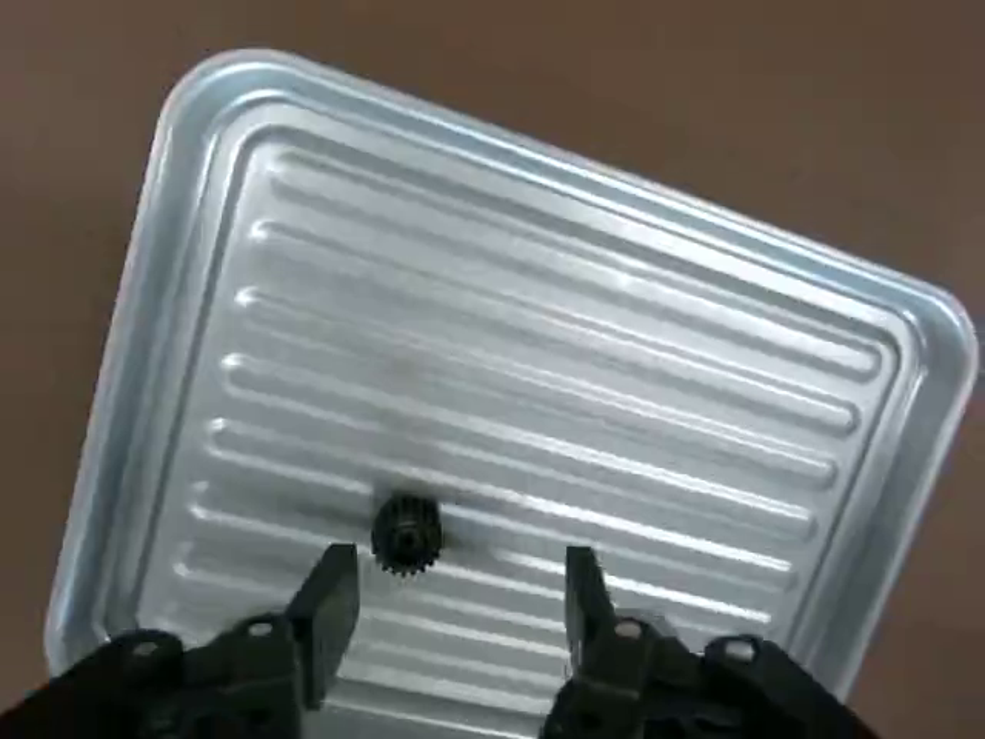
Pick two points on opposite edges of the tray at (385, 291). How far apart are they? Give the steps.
True size ~ 25.5 cm
Edges: (106, 348), (912, 533)
Apparent size = sqrt((912 - 106)**2 + (533 - 348)**2) = 827 px
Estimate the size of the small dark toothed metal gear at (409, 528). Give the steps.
True size ~ 2.3 cm
Edges: (397, 573), (418, 497)
Apparent size = sqrt((418 - 397)**2 + (573 - 497)**2) = 79 px
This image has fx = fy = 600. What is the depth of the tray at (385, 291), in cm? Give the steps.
Depth = focal length * true size / apparent size = 600 * 25.5 / 827 = 18.5 cm
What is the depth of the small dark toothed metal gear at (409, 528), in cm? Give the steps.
Depth = focal length * true size / apparent size = 600 * 2.3 / 79 = 17.5 cm
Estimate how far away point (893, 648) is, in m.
0.217
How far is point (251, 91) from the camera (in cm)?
15.7
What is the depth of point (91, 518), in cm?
16.7
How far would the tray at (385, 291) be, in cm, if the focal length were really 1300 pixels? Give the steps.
Depth = focal length * true size / apparent size = 1300 * 25.5 / 827 = 40.1 cm
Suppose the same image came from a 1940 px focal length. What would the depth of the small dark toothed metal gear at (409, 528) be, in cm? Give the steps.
Depth = focal length * true size / apparent size = 1940 * 2.3 / 79 = 56.5 cm
